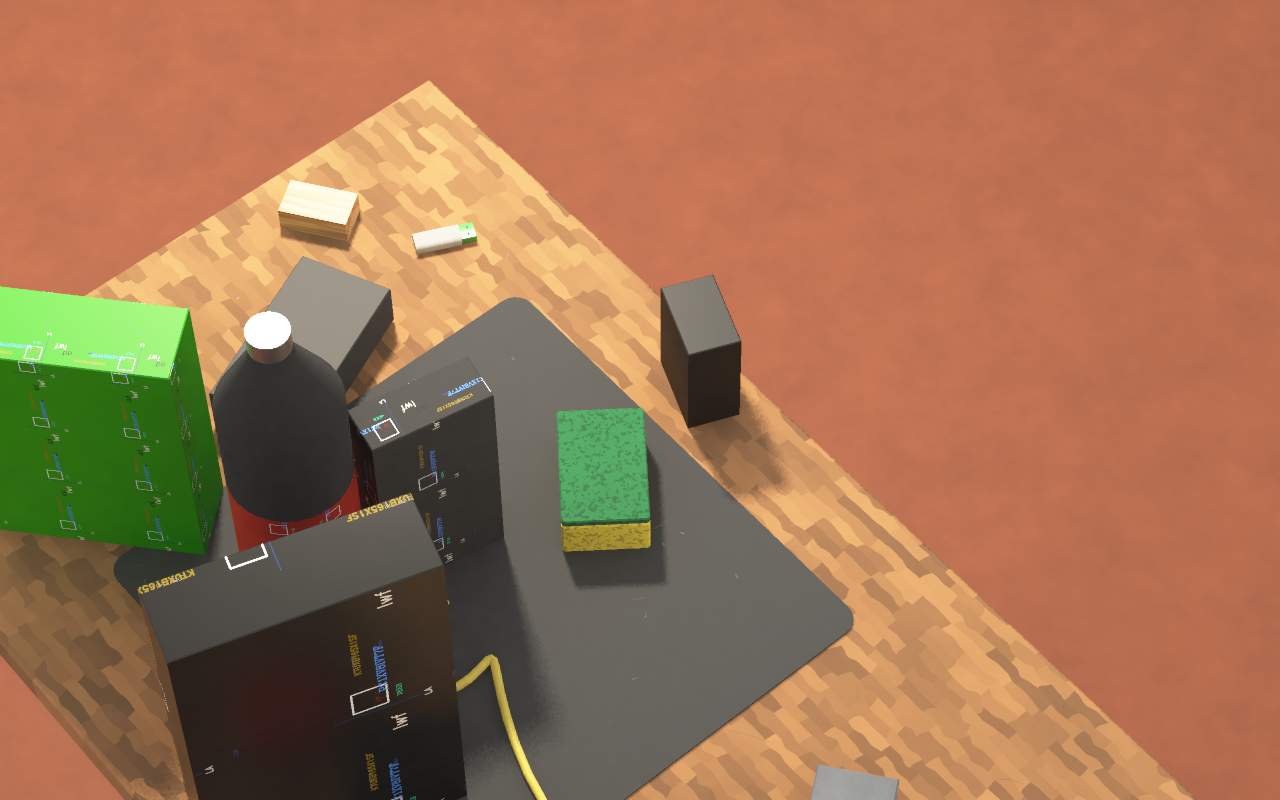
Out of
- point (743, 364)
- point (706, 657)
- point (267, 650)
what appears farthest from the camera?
point (743, 364)

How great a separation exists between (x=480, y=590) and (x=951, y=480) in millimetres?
936

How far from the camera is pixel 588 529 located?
2413 mm

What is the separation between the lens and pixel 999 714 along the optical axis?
7.738 ft

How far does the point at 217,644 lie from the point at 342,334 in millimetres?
494

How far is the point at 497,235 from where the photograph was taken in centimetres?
260.8

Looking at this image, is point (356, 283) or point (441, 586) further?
point (356, 283)

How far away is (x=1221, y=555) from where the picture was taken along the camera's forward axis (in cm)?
320.5

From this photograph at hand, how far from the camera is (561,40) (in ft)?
11.766

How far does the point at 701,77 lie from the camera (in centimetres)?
355.5

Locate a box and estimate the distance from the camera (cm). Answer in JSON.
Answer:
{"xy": [313, 665], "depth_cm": 211.3}

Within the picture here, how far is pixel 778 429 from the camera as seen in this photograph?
8.203 ft

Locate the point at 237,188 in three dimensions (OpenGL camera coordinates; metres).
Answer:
(-0.413, 0.217, -3.472)

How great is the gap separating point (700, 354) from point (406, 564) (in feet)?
1.363

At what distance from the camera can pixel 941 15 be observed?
3.603m

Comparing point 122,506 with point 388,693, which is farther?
point 122,506

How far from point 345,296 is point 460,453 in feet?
0.798

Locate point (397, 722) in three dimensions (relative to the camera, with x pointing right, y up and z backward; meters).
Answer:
(-0.158, -0.210, -2.208)
